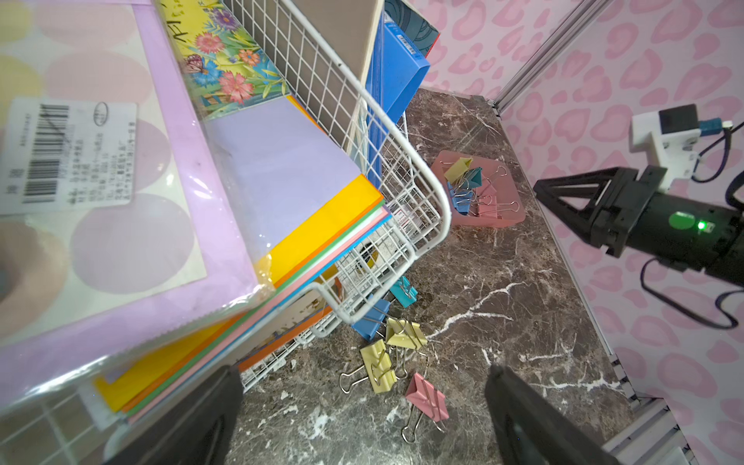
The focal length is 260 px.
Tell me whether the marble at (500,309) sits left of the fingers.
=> No
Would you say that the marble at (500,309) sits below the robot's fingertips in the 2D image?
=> No
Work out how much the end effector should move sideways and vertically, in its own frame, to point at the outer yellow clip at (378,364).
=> Right by 0.017m, then down by 0.177m
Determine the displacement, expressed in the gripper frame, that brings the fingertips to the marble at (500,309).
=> Right by 0.234m, then down by 0.223m, then forward by 0.278m
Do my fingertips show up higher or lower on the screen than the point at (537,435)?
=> Higher
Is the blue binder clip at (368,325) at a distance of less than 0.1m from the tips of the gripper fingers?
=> No
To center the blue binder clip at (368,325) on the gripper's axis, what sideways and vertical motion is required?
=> Right by 0.006m, then down by 0.163m
